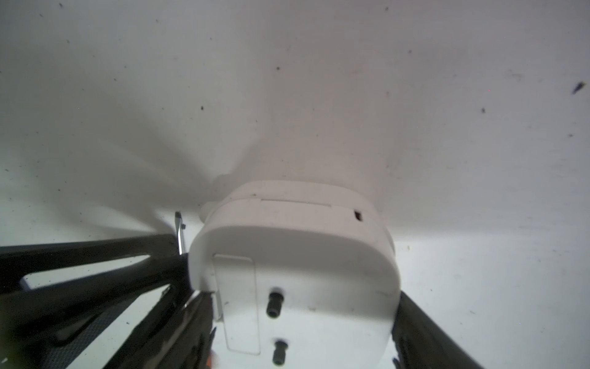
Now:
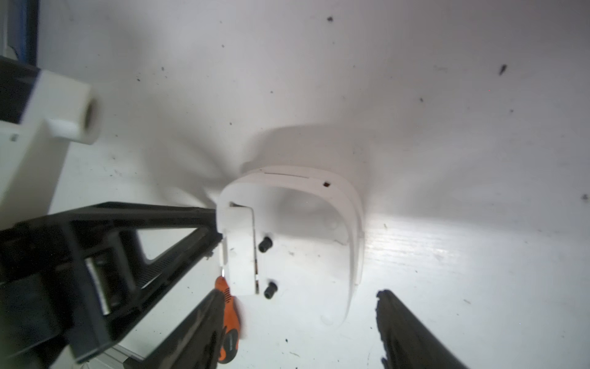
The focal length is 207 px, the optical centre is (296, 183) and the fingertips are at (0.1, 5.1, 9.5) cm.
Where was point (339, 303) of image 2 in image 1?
[372, 356]
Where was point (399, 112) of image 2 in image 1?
[452, 121]
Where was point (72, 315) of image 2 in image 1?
out of view
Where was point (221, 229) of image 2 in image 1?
[196, 283]
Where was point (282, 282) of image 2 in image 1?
[295, 340]
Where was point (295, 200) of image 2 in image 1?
[324, 247]
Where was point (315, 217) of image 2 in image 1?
[352, 266]
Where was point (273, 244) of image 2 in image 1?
[285, 300]
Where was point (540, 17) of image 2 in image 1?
out of view
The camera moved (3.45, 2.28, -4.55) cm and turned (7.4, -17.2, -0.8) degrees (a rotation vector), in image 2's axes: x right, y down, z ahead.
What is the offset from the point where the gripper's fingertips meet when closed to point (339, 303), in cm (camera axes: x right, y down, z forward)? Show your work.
Match in image 1: (372, 356)
Lens distortion: small
With the camera's turn undone = (372, 356) rotated by (-7.4, 17.2, 0.8) degrees = (470, 452)
Parallax in y = 452 - 303 = 149 px
Pixels from centre = 452 - 183 = 269 px
Depth = (focal length * move down - pixels from centre * move ahead) / parallax = (207 * 2.28 - 269 * (-4.55)) / 149 = (471.96 - (-1223.95)) / 149 = 1695.91 / 149 = 11.4 cm
Right of the camera ≈ 2.3 cm
Down from the camera ≈ 6.2 cm
From the fingertips = (right, down, depth) - fingertips = (2.3, 6.2, 11.4) - (0.1, 5.1, 9.5) = (2.2, 1.1, 1.9) cm
Between the fingers? maybe
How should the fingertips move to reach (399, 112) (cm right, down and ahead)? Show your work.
Match in image 1: (452, 121)
Lens distortion: small
With the camera's turn undone = (452, 121) rotated by (-7.4, 17.2, 0.8) degrees = (574, 136)
Parallax in x = 574 - 399 = 175 px
Pixels from centre = 574 - 296 = 278 px
Depth = (focal length * move right - pixels from centre * move ahead) / parallax = (207 * 3.45 - 278 * (-4.55)) / 175 = (714.15 - (-1264.9)) / 175 = 1979.05 / 175 = 11.3 cm
Right of the camera ≈ 5.6 cm
Down from the camera ≈ -3.6 cm
From the fingertips = (right, down, depth) - fingertips = (5.6, -3.6, 11.3) - (0.1, 5.1, 9.5) = (5.5, -8.7, 1.8) cm
Between the fingers? no
